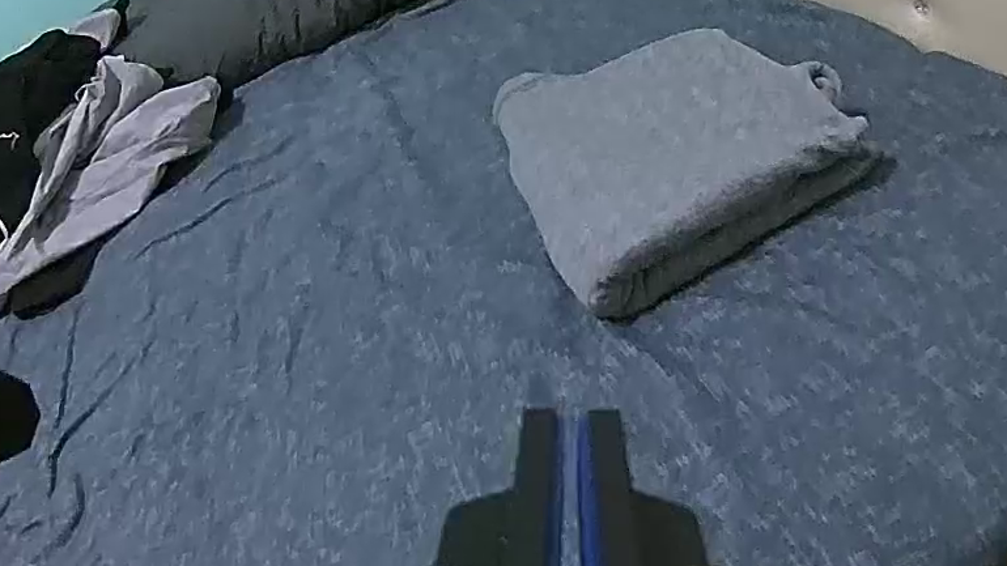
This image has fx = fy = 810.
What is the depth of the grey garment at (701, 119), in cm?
59.2
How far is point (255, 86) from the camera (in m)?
1.106
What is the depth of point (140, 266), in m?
0.802
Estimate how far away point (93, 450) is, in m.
0.585
